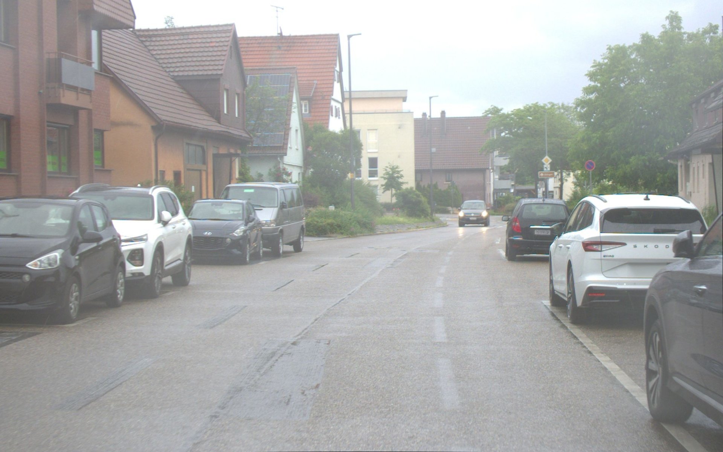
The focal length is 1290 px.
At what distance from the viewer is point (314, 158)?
2972 inches

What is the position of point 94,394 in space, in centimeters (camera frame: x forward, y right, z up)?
(1022, -209, -136)

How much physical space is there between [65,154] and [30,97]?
474cm

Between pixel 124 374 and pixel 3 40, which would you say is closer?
pixel 124 374

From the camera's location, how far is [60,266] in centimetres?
1500

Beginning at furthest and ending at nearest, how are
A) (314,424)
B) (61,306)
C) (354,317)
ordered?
(354,317) → (61,306) → (314,424)

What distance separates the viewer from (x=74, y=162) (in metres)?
34.9

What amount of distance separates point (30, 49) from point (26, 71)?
20.8 inches

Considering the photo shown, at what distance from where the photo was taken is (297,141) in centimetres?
6873

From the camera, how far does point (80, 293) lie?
1505 cm

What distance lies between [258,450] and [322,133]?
69.8 meters

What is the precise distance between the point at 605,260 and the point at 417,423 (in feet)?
22.1

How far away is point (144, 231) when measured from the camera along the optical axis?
18876 mm

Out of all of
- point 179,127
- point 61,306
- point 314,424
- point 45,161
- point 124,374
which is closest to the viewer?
point 314,424

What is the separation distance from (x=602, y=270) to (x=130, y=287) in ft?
21.3

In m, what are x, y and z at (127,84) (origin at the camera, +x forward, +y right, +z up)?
(42.99, -7.71, 4.52)

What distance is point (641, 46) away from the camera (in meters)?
61.9

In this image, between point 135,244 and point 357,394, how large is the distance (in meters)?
8.66

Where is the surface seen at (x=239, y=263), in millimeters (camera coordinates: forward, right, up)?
(29725, -2759, -967)

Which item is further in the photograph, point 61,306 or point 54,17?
point 54,17

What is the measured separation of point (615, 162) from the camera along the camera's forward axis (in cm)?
6189

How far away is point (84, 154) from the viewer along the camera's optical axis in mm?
35141

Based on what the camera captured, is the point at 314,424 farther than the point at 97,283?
No
